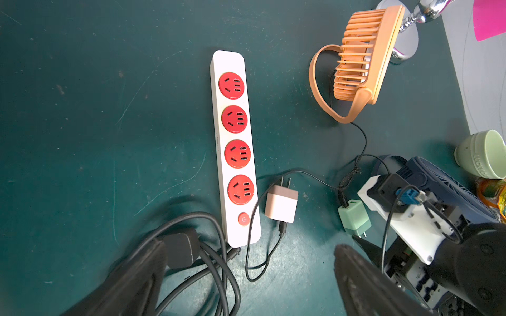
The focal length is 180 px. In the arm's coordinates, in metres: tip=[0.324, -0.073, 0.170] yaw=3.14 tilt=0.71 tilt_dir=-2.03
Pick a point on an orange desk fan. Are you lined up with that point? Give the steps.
Orange desk fan: pixel (371, 32)
Spot straight below the gripper: (212, 214)
Gap right in the image: about 0.191 m
Gap up in the image: about 0.220 m
Image right, in the arm's axes = (cos(yaw), sin(yaw)) = (cos(3.14), sin(3.14)) = (-1.000, 0.002)
Image up, in the arm's axes = (-sin(yaw), cos(yaw)) = (-0.002, -1.000)
Move = gap right * image right + gap up * image up = 0.191 * (-1.000, 0.002) + 0.220 * (-0.002, -1.000) = (-0.191, -0.220) m
Goal = tip + move = (0.324, -0.073) + (-0.191, -0.220) = (0.133, -0.293) m
Length of the move = sqrt((-0.191)^2 + (-0.220)^2) = 0.291 m
Lined up (within 0.02 m)? 0.291 >= 0.02, so no
